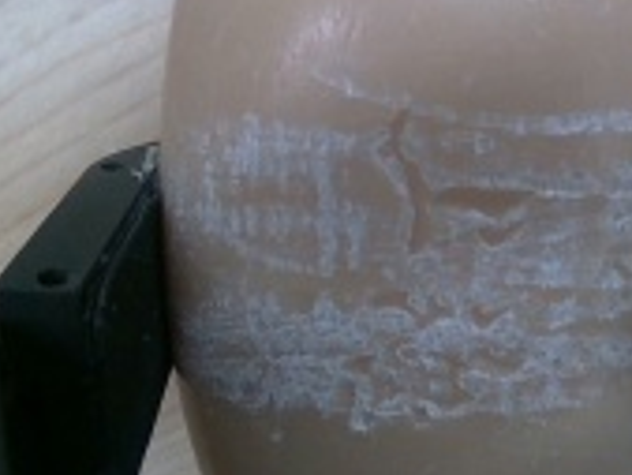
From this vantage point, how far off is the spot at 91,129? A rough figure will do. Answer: 5 in
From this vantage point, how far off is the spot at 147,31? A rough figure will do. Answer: 5 in
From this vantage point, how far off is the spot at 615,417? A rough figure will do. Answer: 3 in
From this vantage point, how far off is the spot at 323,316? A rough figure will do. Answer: 3 in
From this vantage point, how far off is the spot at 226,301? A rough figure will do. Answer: 3 in
